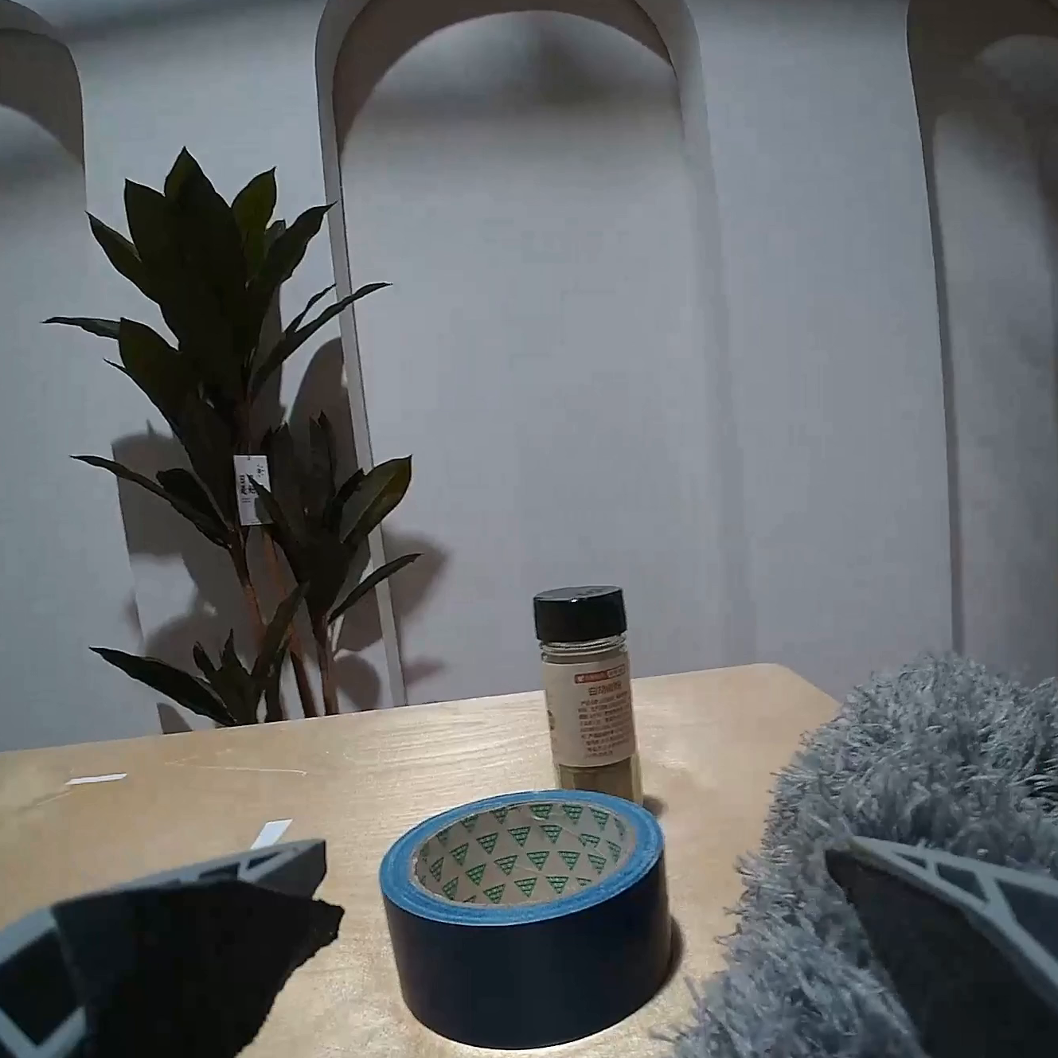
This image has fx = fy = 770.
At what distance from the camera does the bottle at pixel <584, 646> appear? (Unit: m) Approx. 0.350 m
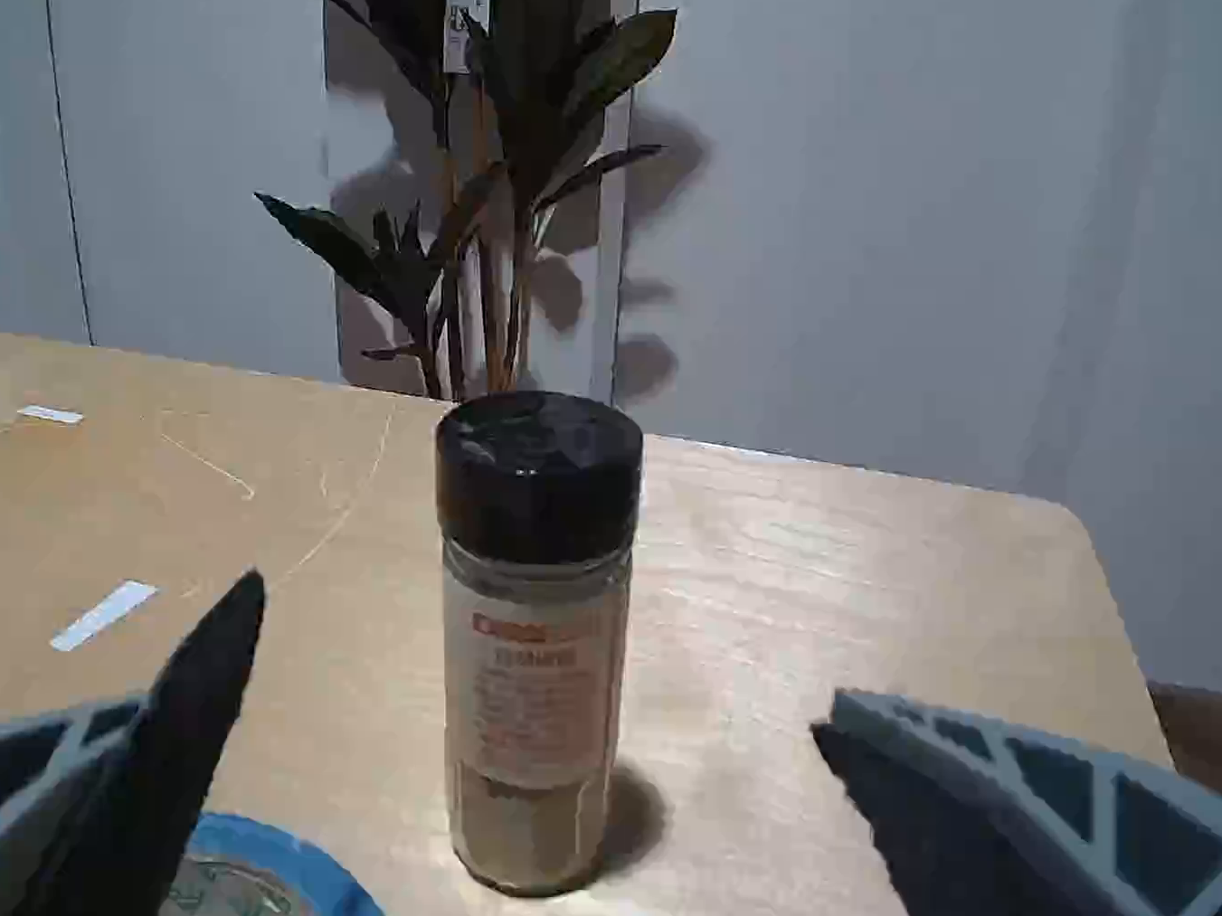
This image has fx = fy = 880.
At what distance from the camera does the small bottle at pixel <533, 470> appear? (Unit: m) Approx. 0.161 m
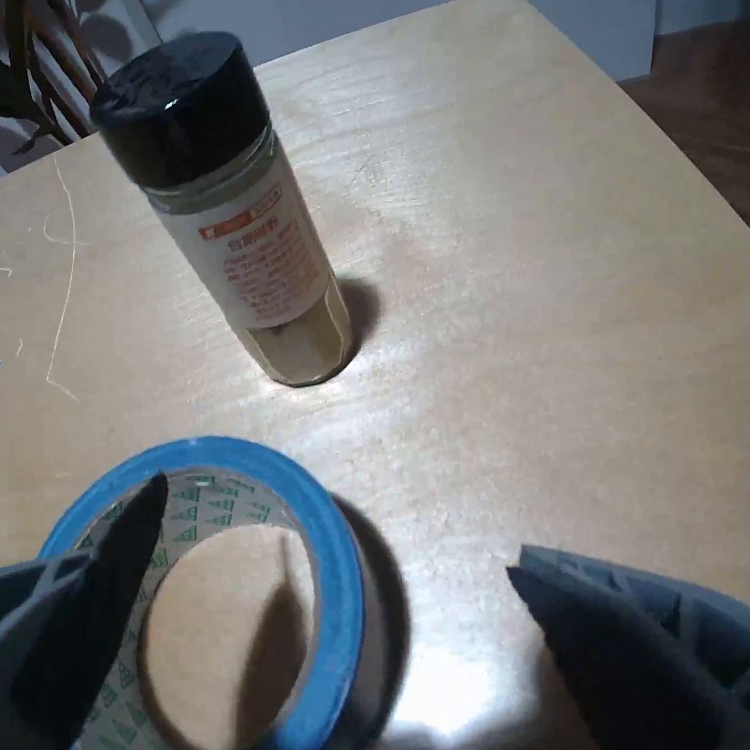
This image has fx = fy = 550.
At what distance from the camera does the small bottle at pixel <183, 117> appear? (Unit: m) Approx. 0.118 m
